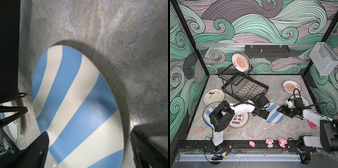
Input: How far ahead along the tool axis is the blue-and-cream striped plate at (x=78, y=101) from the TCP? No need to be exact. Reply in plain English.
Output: 4cm or so.
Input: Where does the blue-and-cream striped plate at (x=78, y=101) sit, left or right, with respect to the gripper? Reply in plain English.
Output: From what I can see, left.
